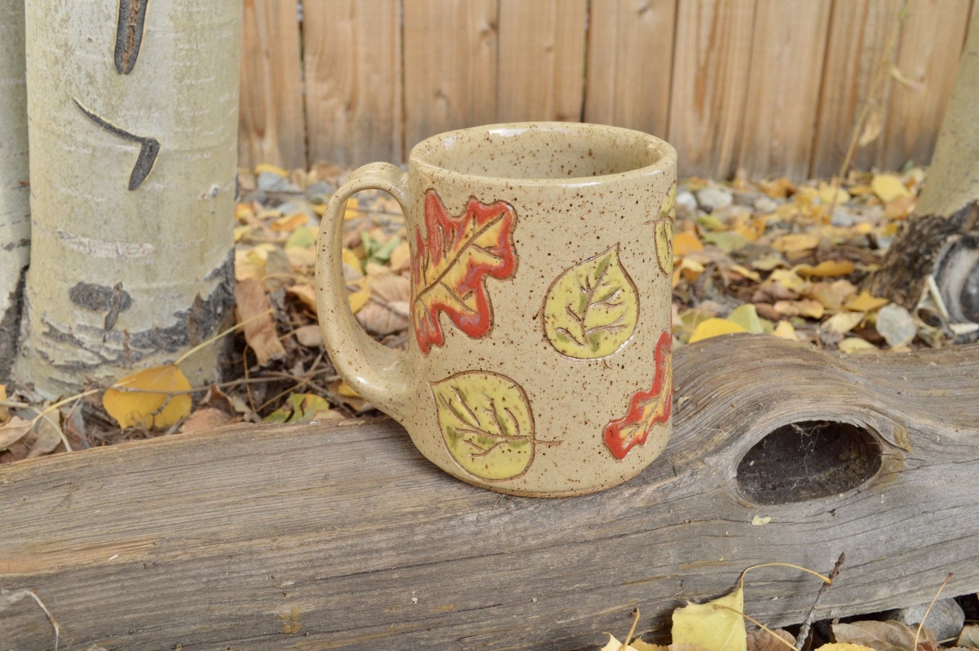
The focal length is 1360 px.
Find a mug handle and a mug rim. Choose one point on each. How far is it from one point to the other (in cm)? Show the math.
Mug handle: pixel (337, 313), depth ~ 47.2 cm
Mug rim: pixel (545, 126), depth ~ 46.8 cm
Difference across the image ~ 9.7 cm
Depth difference = 47.2 - 46.8 = 0.4 cm
Distance = sqrt(difference across the image**2 + depth difference**2) = sqrt(9.7**2 + 0.4**2) = 9.7 cm
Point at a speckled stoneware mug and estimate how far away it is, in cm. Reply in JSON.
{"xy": [522, 305], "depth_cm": 42.1}
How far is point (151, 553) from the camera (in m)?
0.430
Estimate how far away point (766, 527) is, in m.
0.464
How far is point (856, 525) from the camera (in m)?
0.474
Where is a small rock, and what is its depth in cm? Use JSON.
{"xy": [936, 619], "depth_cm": 49.5}
